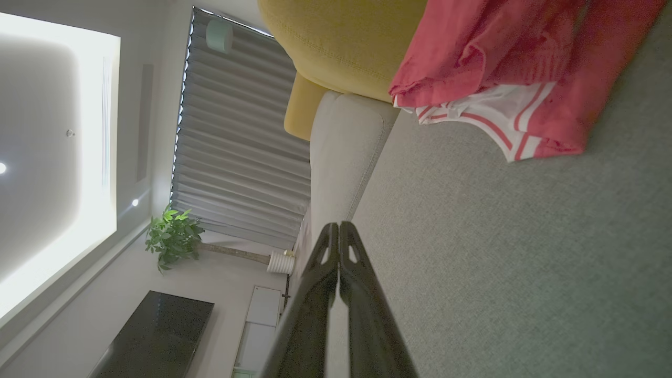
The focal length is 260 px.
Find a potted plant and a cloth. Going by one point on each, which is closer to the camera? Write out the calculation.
Potted plant: at (174, 238), depth ~ 338.9 cm
Cloth: at (537, 117), depth ~ 14.3 cm
Compare the depths: 14.3 < 338.9
Closer: cloth
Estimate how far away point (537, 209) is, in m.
0.15
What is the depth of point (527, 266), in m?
0.14
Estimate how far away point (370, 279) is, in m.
0.07
